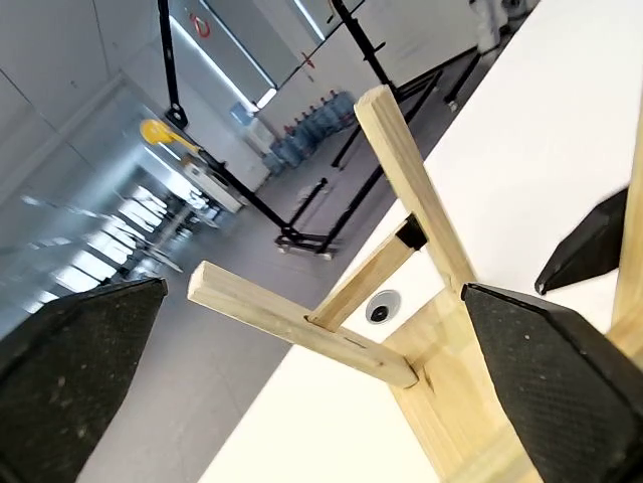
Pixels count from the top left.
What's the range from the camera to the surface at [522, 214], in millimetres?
That's 360 mm.
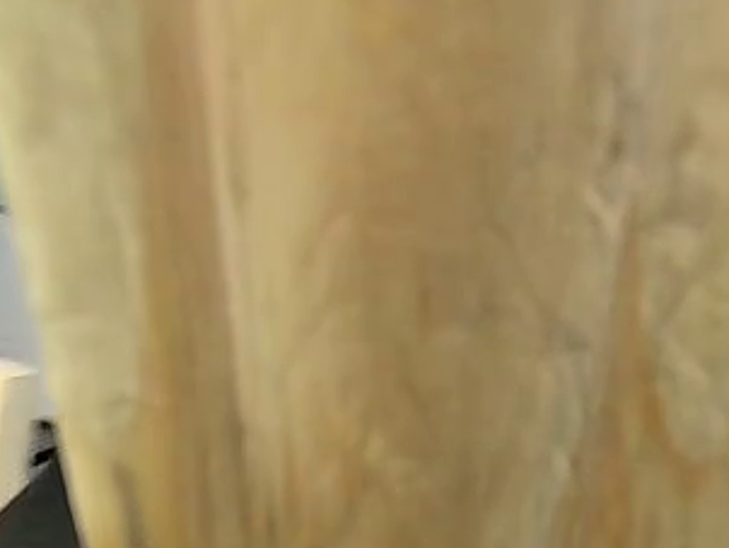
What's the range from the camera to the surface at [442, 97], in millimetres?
That's 44 mm.
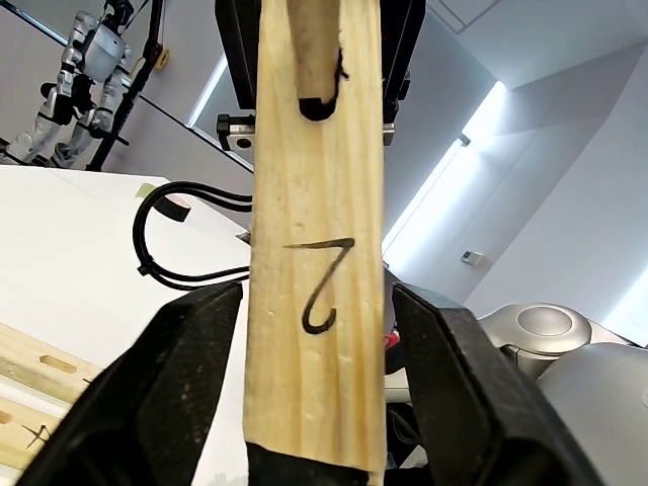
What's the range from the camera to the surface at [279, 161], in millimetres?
That's 97 mm.
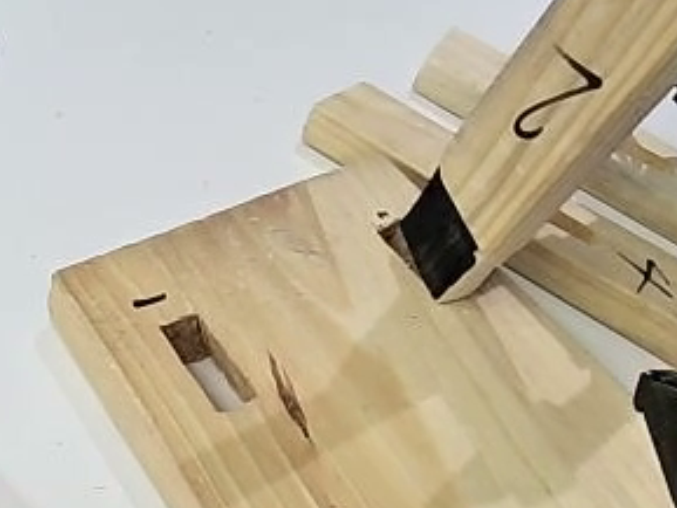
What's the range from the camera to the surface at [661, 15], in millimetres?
That's 181 mm.
